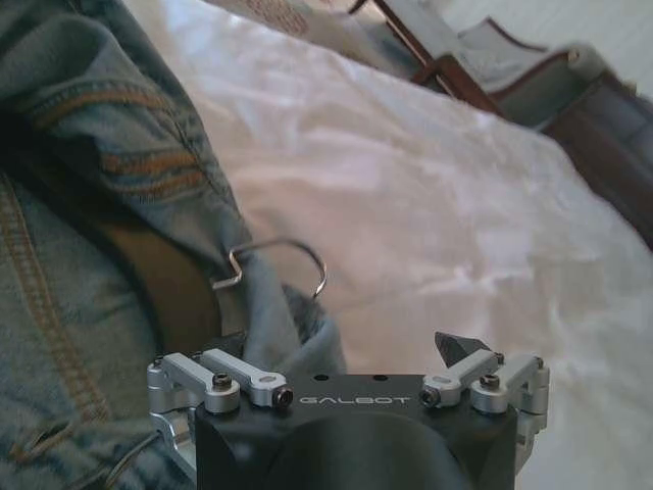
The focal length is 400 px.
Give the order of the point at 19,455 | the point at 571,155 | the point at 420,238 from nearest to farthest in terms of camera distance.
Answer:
the point at 19,455 < the point at 420,238 < the point at 571,155

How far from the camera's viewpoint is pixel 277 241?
324 mm

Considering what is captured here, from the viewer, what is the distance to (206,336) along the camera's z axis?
209mm

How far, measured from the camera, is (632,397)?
47.9 centimetres

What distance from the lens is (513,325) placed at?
16.52 inches

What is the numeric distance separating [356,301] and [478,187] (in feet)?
1.32

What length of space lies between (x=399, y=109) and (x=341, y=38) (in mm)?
2583

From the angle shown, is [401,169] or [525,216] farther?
[525,216]

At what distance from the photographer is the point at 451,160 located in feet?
2.15

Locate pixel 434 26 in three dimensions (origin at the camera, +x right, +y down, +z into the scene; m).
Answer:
(0.845, -1.670, 2.998)

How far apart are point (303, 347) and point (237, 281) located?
0.06 metres

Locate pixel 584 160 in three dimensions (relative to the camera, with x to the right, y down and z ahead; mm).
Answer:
(1579, -520, 2390)

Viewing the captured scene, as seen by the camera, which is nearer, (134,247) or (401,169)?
(134,247)

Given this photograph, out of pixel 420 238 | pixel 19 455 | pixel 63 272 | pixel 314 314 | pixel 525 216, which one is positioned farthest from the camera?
pixel 525 216

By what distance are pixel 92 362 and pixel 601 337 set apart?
1.997 feet

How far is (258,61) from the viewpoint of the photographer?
0.47 metres

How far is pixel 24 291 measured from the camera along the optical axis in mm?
197

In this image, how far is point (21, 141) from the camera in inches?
9.22

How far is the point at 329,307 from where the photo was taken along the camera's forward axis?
316 millimetres

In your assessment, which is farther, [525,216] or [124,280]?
[525,216]

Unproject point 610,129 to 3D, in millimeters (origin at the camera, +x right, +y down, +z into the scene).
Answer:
(1668, -681, 2290)

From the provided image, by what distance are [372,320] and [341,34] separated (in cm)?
310.6

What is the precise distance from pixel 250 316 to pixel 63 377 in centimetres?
9.7
